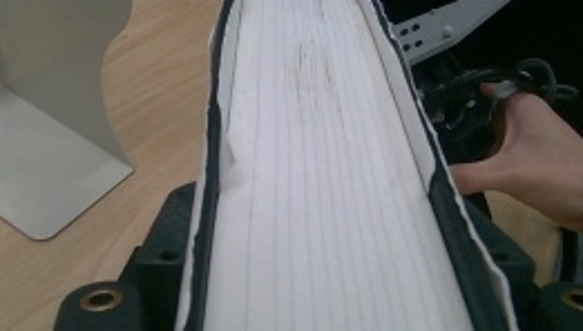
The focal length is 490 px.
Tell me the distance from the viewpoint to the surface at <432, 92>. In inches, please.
About 11.6 in.
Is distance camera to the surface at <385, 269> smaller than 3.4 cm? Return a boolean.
False
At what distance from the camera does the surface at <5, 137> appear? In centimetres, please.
It's roughly 33.1 cm from the lens.
